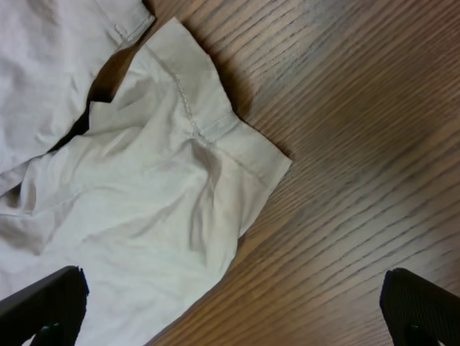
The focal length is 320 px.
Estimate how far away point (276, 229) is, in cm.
25.2
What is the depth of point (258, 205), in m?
0.249
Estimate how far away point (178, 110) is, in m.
0.230
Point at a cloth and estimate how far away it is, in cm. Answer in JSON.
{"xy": [134, 206], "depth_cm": 25.7}
